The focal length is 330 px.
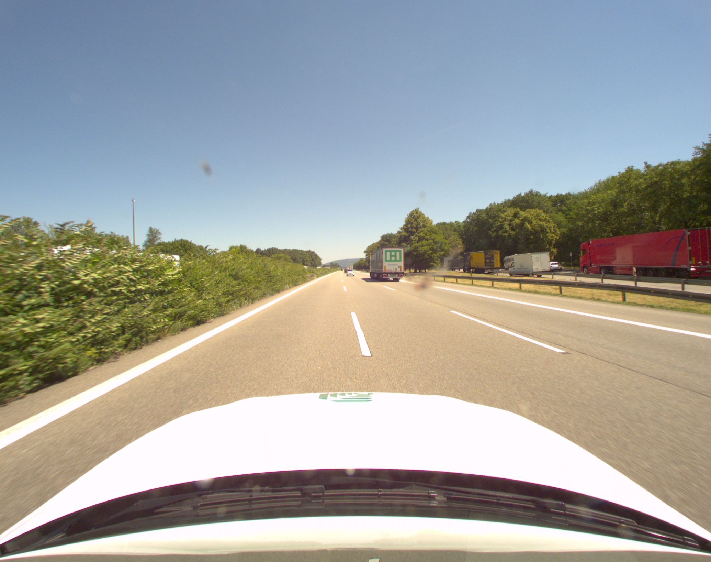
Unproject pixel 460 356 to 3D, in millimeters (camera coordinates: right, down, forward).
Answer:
(1758, 1250, 5811)

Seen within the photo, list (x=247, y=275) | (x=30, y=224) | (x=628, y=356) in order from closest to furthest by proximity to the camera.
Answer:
(x=628, y=356)
(x=30, y=224)
(x=247, y=275)

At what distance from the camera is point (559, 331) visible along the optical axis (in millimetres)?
7986

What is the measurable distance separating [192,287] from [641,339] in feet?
36.9

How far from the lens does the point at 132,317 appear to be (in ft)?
21.1

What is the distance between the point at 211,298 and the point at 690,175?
144 feet

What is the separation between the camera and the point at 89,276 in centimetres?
614

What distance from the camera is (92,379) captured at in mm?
4668

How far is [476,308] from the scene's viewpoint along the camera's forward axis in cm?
1262

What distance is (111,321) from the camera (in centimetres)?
588

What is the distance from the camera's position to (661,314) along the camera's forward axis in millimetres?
10715

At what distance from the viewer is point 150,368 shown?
5.26 m

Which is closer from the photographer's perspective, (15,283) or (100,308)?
(15,283)

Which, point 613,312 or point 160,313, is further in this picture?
point 613,312

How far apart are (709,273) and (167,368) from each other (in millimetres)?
35776

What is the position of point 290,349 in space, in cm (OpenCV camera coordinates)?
(-126, 127, 638)

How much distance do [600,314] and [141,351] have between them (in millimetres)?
12420

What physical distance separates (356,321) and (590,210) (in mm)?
55770

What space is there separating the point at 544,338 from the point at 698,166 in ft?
129

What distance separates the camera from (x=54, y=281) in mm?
5396

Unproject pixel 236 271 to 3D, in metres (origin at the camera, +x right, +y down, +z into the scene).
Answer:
(-5.26, -0.41, 14.43)

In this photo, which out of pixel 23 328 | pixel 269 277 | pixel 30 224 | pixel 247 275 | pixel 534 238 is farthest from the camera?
pixel 534 238

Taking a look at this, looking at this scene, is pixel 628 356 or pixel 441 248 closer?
pixel 628 356
